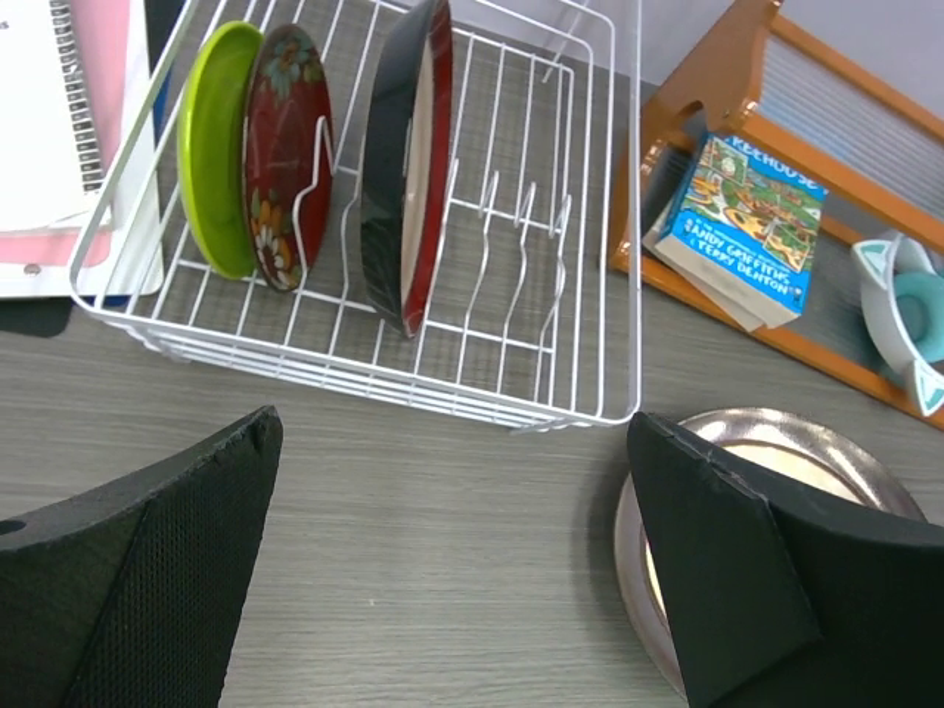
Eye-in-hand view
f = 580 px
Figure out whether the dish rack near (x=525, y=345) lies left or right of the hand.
Right
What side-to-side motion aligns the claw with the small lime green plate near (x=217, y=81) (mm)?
Left by 128 mm
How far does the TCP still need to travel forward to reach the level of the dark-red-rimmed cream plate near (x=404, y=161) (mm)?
Approx. 152 mm
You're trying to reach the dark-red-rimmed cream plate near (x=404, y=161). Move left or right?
Left
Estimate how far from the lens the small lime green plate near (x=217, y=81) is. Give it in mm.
Approx. 299 mm
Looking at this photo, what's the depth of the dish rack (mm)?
Approx. 458 mm
